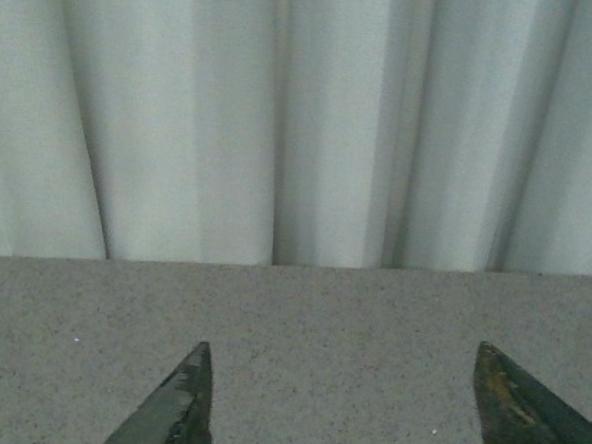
Q: Find the depth of point x=459, y=69. A rough figure will do.
A: 512 mm
Q: Point x=459, y=229 or point x=326, y=92: which one is farther away from the camera?
A: point x=459, y=229
Q: Estimate the true distance between point x=459, y=69 and point x=546, y=257. A rough figure will do.
A: 240 mm
